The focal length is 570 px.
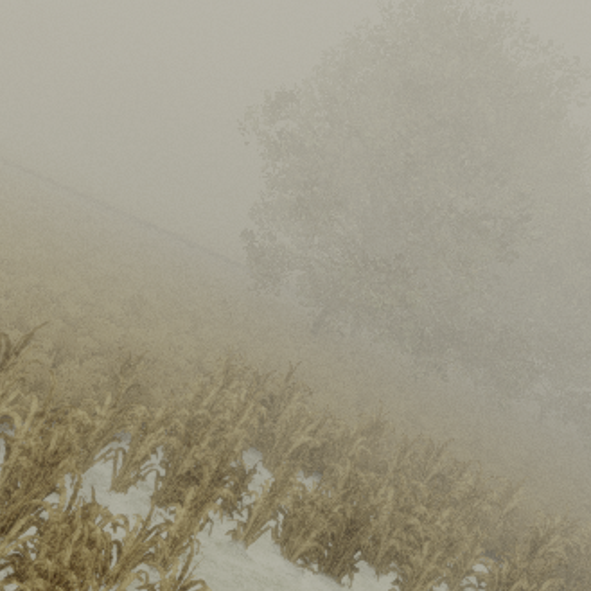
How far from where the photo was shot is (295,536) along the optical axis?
995cm

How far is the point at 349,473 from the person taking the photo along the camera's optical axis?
36.4 ft

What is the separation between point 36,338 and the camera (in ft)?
39.2

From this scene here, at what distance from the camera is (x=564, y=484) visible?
25225 mm

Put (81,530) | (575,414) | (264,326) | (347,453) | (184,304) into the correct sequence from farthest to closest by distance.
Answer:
(575,414), (264,326), (184,304), (347,453), (81,530)

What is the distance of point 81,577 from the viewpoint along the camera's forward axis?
5670 millimetres

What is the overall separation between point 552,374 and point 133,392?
94.0 feet

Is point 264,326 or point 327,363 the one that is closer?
point 327,363

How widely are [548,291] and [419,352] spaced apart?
10.9m

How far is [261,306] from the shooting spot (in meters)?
30.4

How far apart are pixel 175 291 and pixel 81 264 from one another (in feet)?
16.8

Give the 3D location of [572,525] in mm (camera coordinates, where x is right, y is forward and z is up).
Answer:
(6016, 14830, -4979)

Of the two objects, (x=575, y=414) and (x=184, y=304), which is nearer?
(x=184, y=304)

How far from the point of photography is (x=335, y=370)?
2463 centimetres

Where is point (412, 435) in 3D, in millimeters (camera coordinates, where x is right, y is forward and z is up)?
(3684, 20744, -4475)

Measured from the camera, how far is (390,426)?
14709mm

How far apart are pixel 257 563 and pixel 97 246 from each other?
17.1 metres

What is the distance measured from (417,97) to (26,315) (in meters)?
16.5

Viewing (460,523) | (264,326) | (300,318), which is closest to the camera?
(460,523)

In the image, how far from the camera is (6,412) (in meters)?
6.74

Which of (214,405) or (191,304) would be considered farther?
(191,304)

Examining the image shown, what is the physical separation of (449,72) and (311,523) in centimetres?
1857
